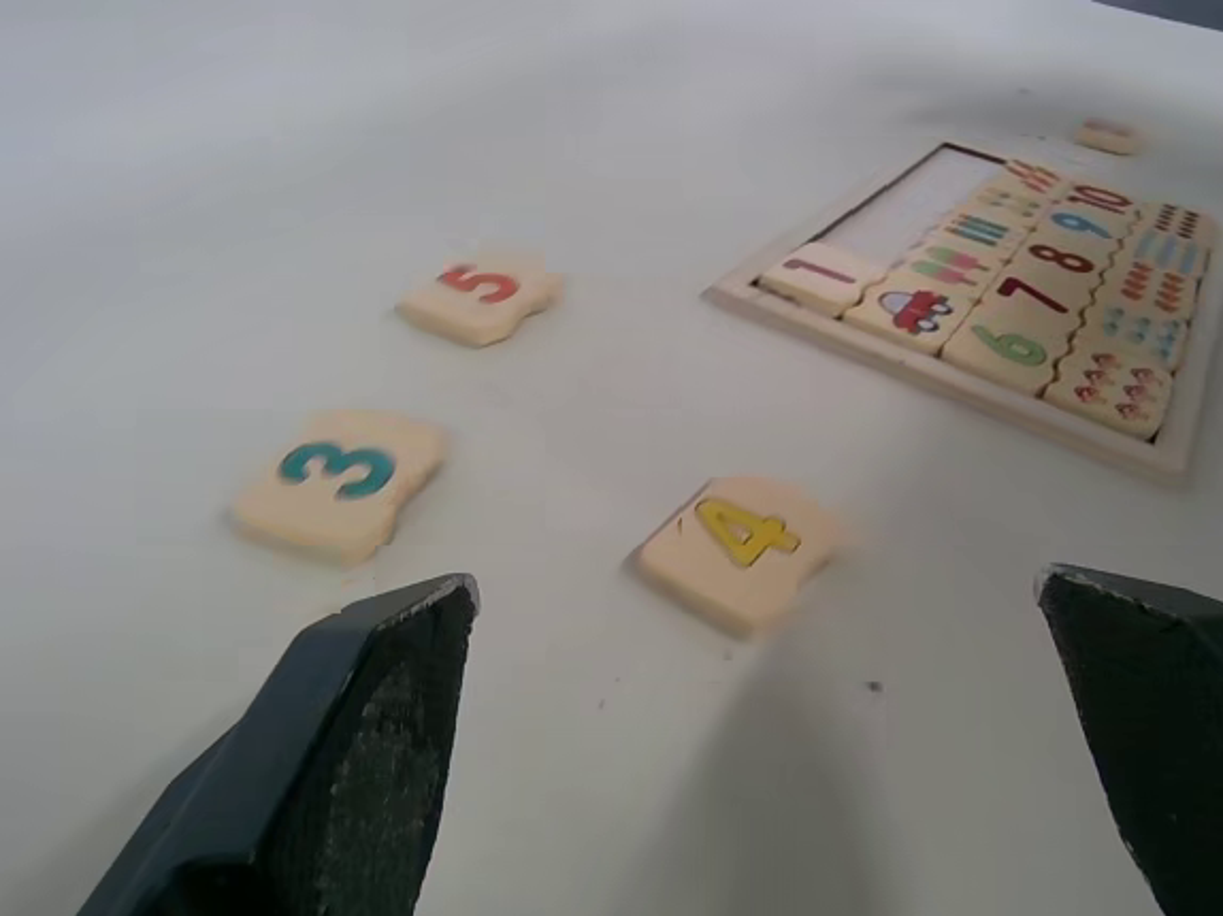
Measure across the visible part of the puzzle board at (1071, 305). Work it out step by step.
Physical size ≈ 12.7 cm
Edges: (822, 212), (1211, 358)
Size in pixels = √((1211 - 822)² + (358 - 212)²) = 415 px
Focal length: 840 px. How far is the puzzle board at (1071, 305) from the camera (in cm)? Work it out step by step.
Distance = focal length × physical size / size in pixels = 840 × 12.7 / 415 = 25.7 cm
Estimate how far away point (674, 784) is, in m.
0.120
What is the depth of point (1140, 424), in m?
0.207
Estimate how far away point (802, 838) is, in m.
0.117
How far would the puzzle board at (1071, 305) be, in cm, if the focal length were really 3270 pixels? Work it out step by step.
Distance = focal length × physical size / size in pixels = 3270 × 12.7 / 415 = 100.1 cm
